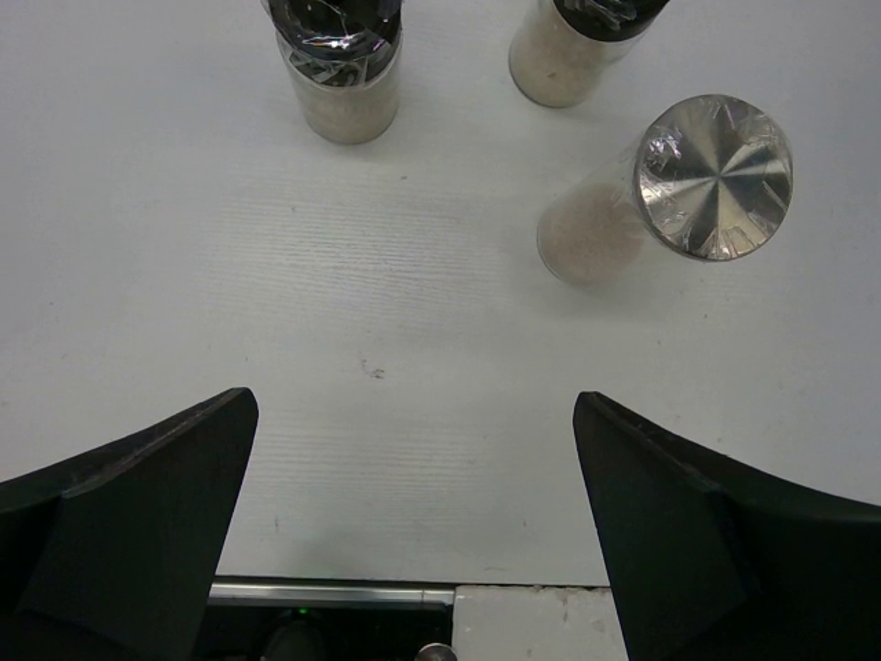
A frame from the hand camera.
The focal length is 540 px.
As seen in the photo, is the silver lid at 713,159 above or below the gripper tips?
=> above
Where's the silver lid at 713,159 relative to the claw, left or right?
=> right
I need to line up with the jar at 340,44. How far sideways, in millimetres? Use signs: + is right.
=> -37
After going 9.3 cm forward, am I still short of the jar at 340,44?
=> yes
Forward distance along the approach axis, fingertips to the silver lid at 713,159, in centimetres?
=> 10.9
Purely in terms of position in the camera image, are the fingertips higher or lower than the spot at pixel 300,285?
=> lower
